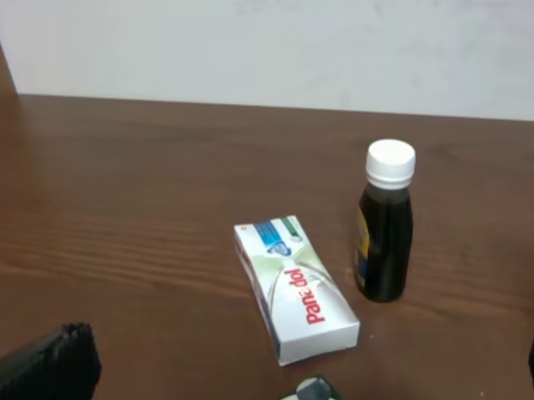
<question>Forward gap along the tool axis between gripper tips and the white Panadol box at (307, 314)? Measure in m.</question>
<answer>approx. 0.142 m</answer>
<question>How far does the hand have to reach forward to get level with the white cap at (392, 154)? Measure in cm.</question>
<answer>approx. 18.5 cm</answer>
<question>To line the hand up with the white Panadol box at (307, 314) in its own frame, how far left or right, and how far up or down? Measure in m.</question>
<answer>right by 0.003 m, then down by 0.122 m</answer>
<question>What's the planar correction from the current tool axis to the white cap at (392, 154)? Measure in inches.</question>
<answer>right by 2.1 in, then down by 1.4 in</answer>
